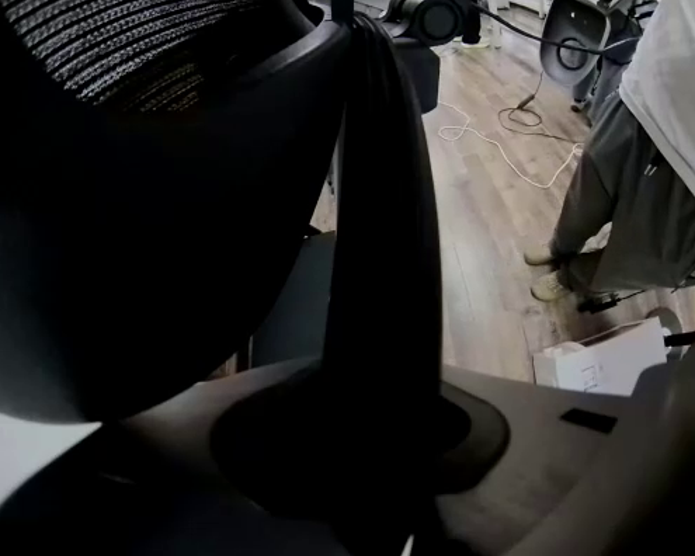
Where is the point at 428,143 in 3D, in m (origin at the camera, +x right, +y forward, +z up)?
(0.577, 1.240, 0.938)

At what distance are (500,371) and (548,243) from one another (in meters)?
0.65

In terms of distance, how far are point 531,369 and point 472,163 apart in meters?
1.17

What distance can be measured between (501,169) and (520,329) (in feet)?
2.96

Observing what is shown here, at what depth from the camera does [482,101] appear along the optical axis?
1.10m

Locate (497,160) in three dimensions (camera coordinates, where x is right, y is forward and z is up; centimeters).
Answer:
(91.5, 98.0, 68.9)

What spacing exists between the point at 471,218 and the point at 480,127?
0.76 m

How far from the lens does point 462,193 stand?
1.05m

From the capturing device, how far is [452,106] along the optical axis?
1221mm

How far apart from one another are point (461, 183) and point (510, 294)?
2.271 feet

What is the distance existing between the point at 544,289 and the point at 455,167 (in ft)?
2.84

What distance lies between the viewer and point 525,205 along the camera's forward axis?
0.86m

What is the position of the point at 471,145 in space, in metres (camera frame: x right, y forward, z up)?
(0.814, 1.083, 0.853)

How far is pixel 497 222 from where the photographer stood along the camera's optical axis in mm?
928

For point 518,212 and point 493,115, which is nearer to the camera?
point 518,212

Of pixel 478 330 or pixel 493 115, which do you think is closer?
pixel 478 330

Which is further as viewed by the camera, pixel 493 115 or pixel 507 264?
pixel 493 115

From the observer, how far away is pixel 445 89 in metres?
1.29

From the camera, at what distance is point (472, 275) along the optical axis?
942 mm

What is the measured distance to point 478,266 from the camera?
938 mm

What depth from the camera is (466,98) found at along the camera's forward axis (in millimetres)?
1172
